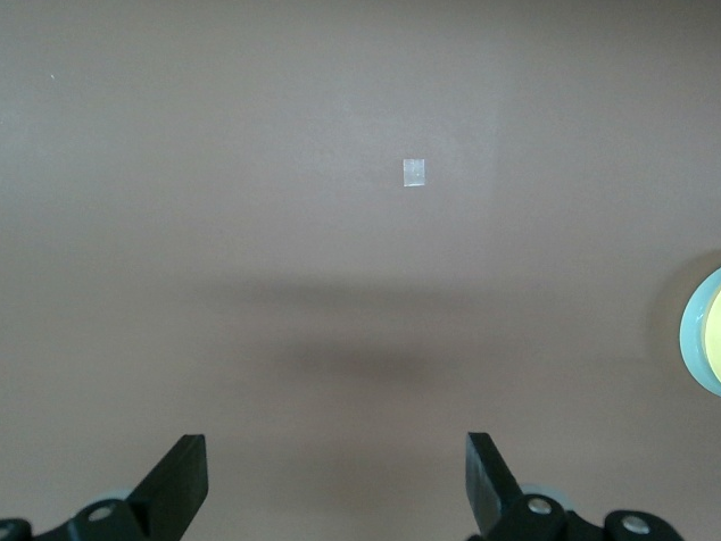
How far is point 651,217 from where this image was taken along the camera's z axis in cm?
49.8

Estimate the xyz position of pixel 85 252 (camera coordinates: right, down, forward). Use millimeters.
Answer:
(-330, -21, 528)

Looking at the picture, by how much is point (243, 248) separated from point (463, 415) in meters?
0.334

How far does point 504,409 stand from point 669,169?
0.335 m

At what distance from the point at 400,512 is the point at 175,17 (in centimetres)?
64.7

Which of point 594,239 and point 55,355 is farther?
point 55,355

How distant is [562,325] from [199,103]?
1.616 feet

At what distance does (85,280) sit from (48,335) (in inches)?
3.51

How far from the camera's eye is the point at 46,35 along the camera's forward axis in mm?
495

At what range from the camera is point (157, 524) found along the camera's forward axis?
116mm

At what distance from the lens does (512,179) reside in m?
0.498

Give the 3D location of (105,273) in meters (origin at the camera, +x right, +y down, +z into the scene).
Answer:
(-0.308, 0.003, 0.531)

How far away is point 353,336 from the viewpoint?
1.738 feet

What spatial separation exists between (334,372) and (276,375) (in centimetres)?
7.2

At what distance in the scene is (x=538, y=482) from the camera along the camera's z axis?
0.546m

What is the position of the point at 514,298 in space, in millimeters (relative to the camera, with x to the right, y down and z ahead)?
(181, 33, 516)

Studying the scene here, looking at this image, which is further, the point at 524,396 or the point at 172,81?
the point at 524,396

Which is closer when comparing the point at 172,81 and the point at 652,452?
the point at 172,81

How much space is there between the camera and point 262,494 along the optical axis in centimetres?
56.3

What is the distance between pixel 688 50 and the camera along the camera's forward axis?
472 millimetres

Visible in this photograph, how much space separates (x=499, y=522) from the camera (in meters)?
0.100
